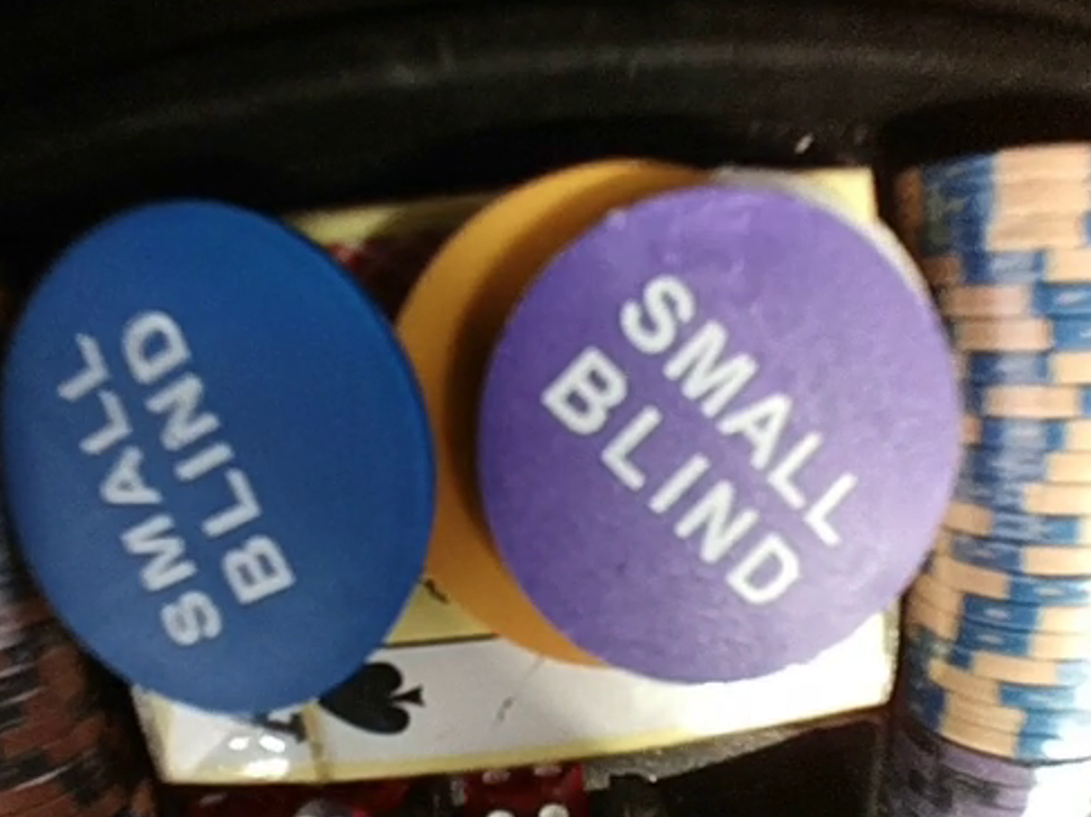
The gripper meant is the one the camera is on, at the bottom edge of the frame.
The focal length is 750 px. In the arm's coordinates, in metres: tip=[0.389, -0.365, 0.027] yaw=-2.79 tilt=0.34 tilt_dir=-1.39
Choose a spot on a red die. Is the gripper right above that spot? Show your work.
Red die: at (527, 815)
Going straight down, the gripper lands at: (526, 809)
Error right in the picture ≈ -0.001 m
Error up in the picture ≈ 0.001 m
Picture right, in the arm's axes = (cos(yaw), sin(yaw)) = (cos(-2.79), sin(-2.79)) = (-0.939, -0.344)
Picture up, in the arm's axes = (-sin(yaw), cos(yaw)) = (0.344, -0.939)
Move = error right * picture right + error up * picture up = -0.001 * (-0.939, -0.344) + 0.001 * (0.344, -0.939) = (0.001, -0.001) m
New position = tip + move = (0.389, -0.365) + (0.001, -0.001) = (0.390, -0.366) m
Length of the move = sqrt(0.001^2 + (-0.001)^2) = 0.001 m
Lined up (within 0.02 m)? 0.001 < 0.02, so yes
